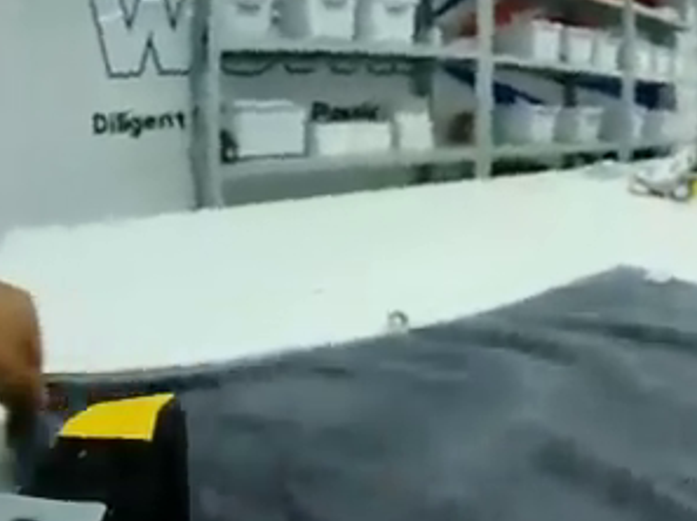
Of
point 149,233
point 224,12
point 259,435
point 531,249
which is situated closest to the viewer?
point 259,435

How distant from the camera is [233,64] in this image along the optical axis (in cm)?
258.3

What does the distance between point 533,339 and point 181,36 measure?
2608mm

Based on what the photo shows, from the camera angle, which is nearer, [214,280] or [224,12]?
[214,280]

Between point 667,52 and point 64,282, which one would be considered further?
point 667,52

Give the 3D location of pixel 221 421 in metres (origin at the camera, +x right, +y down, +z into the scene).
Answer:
(-0.096, 0.119, 0.347)

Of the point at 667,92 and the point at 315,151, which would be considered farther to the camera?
the point at 667,92

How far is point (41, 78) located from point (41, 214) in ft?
2.259

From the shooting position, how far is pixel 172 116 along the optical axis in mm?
2536

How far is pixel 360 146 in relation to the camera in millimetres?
2711

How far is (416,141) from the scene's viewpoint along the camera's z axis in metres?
2.844

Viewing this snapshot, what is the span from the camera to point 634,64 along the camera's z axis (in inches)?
127.96

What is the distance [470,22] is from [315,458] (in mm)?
3394

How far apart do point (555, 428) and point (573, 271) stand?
14.56 inches

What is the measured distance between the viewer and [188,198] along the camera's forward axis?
106.31 inches

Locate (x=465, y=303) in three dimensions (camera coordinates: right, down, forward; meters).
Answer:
(0.130, 0.050, 0.550)

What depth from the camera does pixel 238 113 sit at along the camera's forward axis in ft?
7.642

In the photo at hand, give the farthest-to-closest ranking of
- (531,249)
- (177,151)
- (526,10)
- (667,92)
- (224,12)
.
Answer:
(667,92), (526,10), (177,151), (224,12), (531,249)

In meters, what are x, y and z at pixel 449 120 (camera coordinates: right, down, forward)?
(0.678, -0.951, 3.255)

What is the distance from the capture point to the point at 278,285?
628 mm

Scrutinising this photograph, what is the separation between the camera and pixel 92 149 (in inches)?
93.10

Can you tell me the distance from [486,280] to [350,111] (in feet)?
8.417

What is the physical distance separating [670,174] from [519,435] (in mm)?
1078
